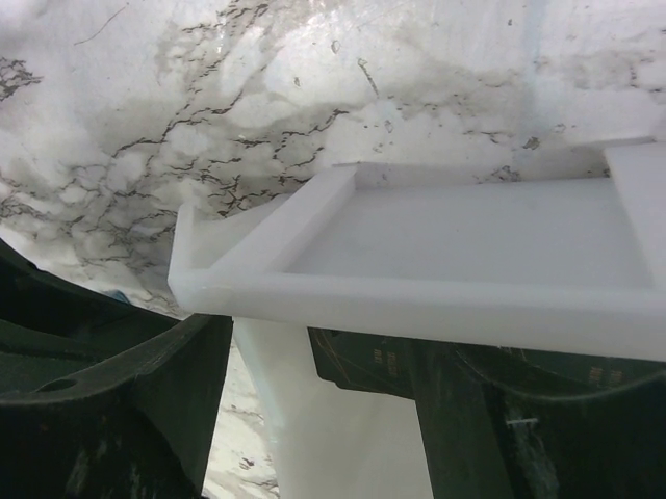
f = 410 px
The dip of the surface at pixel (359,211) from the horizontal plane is 87 deg.
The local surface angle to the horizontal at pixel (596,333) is 5 deg.
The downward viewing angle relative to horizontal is 51 deg.
